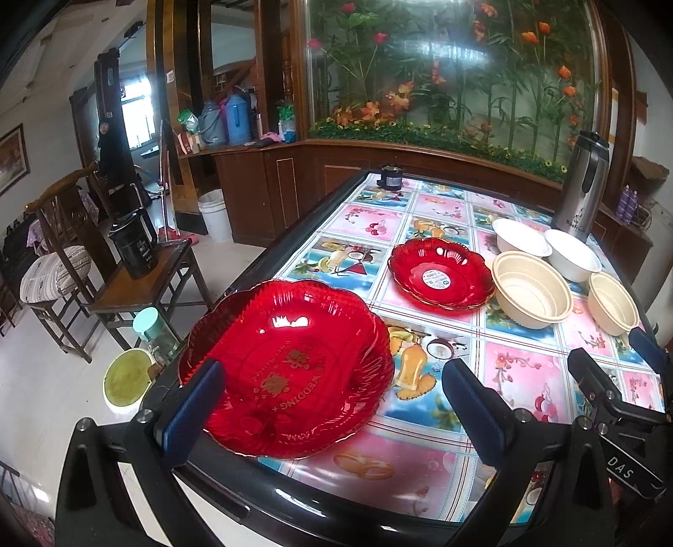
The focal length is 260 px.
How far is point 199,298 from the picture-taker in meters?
1.32

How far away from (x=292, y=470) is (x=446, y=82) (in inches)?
61.45

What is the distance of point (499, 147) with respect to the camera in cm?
105.0

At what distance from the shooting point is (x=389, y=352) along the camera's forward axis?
21.9cm

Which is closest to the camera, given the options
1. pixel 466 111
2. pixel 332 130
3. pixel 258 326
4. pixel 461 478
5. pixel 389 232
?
pixel 461 478

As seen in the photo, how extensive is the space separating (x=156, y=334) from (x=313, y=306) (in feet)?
1.10

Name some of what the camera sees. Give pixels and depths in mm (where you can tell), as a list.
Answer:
- large red plate [286,370]: 261 mm
- large beige bowl [532,290]: 333 mm
- small beige bowl [612,303]
- black kettle [135,244]: 775 mm
- smaller red plate [442,274]: 375 mm

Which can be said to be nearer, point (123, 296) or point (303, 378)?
point (303, 378)

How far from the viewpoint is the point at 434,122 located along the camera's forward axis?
3.695 ft

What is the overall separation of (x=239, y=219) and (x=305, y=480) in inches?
71.35

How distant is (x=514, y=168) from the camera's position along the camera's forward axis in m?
1.05

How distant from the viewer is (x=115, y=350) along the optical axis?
1084 mm

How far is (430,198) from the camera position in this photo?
0.61m

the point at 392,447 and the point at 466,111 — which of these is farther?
the point at 466,111

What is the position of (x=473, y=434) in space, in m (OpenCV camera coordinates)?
(0.050, 0.054, 0.072)

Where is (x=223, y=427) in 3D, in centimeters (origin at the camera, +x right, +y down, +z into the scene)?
(-9.9, 12.8, 19.2)

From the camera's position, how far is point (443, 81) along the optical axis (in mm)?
948

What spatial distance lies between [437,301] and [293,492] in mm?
286
